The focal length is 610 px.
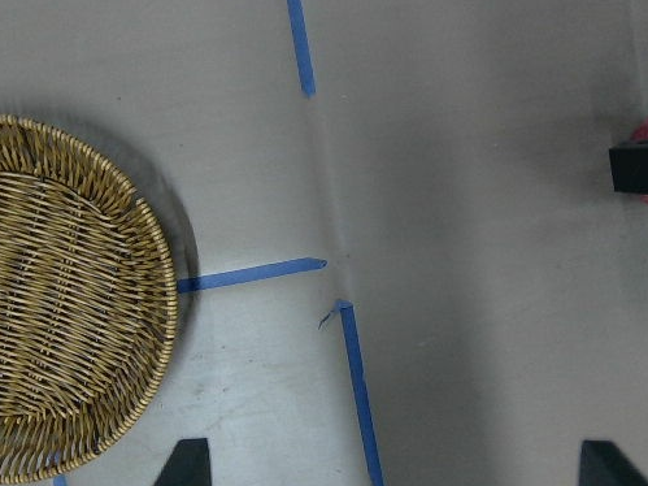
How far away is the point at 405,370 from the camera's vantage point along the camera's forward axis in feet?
1.48

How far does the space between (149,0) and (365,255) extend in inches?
9.25

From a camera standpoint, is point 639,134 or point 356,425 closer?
point 639,134

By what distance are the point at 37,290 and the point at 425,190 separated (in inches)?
11.41

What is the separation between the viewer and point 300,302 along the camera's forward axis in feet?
1.47

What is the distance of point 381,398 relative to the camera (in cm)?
45.3

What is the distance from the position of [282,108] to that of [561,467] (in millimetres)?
343

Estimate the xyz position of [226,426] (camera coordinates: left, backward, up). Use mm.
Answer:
(73, -456, -139)

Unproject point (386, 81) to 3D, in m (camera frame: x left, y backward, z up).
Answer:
(-0.045, -0.434, 0.115)

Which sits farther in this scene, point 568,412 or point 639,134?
point 568,412

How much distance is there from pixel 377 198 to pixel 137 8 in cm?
21.5

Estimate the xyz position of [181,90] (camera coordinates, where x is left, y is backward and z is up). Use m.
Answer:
(0.101, -0.437, 0.108)

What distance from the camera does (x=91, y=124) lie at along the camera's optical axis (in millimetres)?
439

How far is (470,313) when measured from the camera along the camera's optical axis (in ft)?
1.47

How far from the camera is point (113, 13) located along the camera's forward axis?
1.418 feet

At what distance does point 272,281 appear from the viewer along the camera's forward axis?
0.45m

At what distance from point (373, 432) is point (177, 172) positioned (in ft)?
0.79

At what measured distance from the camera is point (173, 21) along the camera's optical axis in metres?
0.43

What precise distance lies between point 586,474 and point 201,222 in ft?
1.15

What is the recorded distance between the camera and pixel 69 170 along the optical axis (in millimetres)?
426
